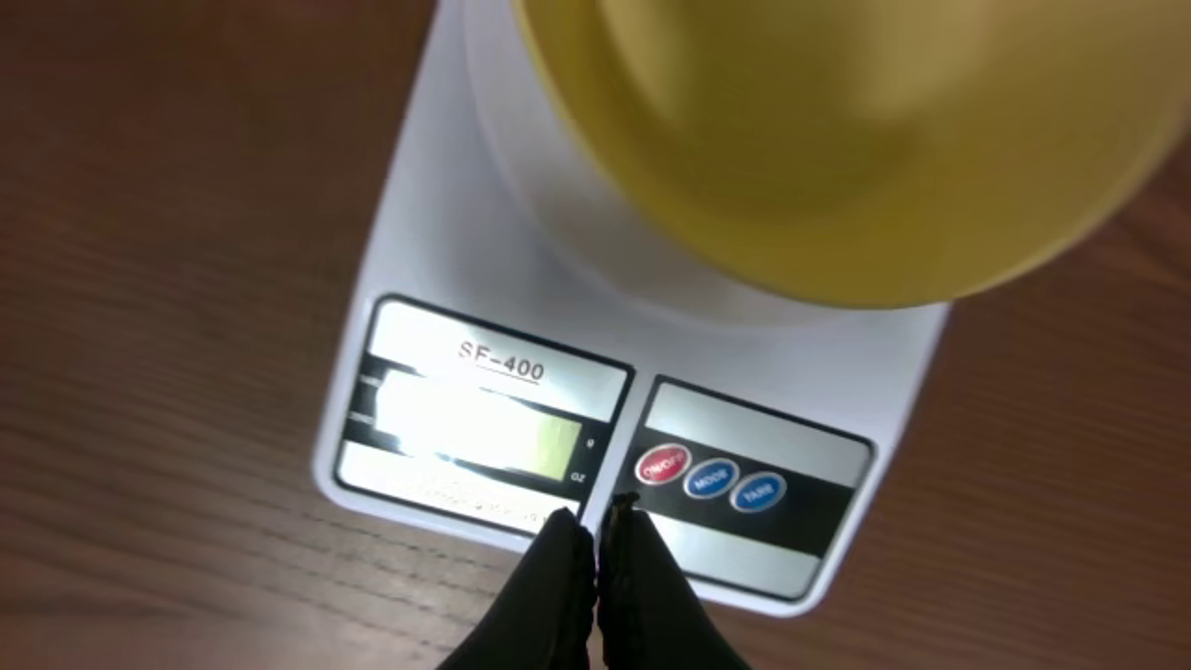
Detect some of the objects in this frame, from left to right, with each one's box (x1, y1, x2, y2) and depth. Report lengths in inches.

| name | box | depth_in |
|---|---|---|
| white digital kitchen scale | [314, 2, 947, 616] | 6.1 |
| yellow bowl | [514, 0, 1191, 307] | 5.4 |

